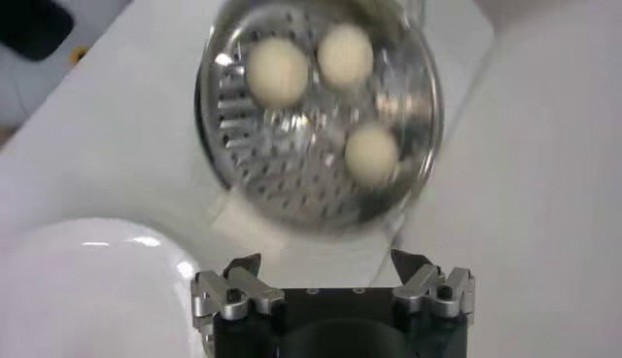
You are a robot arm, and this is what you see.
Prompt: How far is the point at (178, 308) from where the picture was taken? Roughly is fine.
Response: Somewhere near 48 centimetres.

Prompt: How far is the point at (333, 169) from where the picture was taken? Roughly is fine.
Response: Somewhere near 43 centimetres.

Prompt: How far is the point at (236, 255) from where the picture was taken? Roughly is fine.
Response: Somewhere near 52 centimetres.

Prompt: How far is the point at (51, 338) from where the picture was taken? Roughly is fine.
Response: Somewhere near 42 centimetres.

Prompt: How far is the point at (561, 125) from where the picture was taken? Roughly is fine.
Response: Somewhere near 49 centimetres.

